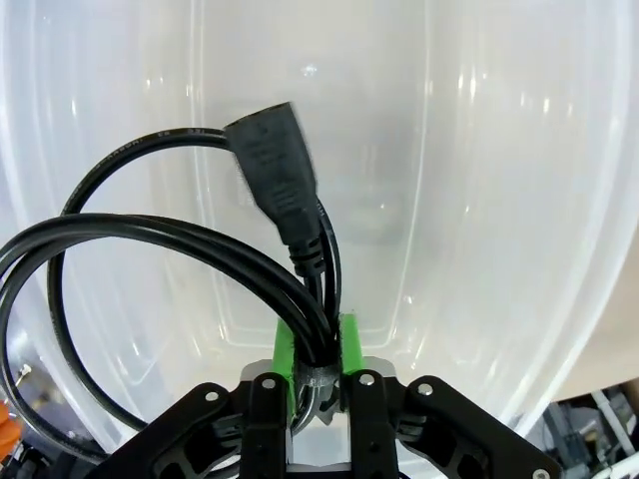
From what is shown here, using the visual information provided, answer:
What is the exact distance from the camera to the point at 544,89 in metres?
0.126

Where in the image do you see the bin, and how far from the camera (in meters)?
[499, 200], 0.180 meters

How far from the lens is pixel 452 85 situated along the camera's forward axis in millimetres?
166

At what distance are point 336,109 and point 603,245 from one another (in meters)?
0.139

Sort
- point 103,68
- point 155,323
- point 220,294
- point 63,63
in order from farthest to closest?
1. point 220,294
2. point 155,323
3. point 103,68
4. point 63,63

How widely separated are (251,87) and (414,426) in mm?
163

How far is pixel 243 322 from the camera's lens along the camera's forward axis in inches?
9.25

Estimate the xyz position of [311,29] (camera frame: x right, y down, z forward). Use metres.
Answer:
(-0.004, -0.105, 0.154)

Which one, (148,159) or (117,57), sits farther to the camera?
(148,159)

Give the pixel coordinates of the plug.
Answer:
[280, 185]

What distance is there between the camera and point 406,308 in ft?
0.773

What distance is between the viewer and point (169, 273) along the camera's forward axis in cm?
20.4

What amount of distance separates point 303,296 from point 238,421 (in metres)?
0.048

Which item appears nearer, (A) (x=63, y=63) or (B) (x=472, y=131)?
(A) (x=63, y=63)

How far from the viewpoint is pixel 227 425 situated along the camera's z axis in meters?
0.094

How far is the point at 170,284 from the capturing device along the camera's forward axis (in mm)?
206

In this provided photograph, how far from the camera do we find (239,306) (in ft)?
0.751

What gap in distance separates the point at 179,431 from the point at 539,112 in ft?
0.601

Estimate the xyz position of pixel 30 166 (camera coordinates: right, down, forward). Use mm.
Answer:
(-103, -29, 97)

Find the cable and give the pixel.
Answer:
(150, 235)
